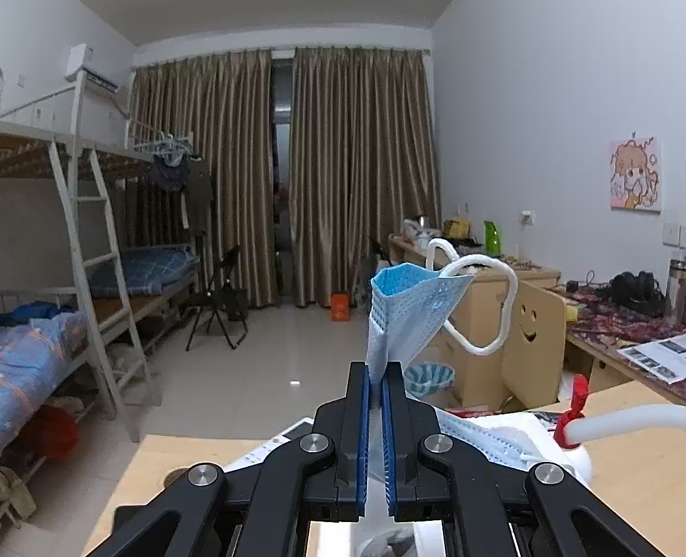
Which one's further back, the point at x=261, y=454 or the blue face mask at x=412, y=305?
the point at x=261, y=454

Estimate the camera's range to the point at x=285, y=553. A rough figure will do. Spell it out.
four centimetres

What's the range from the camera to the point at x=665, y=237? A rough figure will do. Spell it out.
ninety-three centimetres

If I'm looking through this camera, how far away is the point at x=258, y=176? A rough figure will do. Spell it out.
three hundred forty-six centimetres

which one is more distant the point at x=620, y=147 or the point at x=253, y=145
the point at x=253, y=145

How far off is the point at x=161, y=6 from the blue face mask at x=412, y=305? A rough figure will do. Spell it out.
three hundred ninety-two centimetres

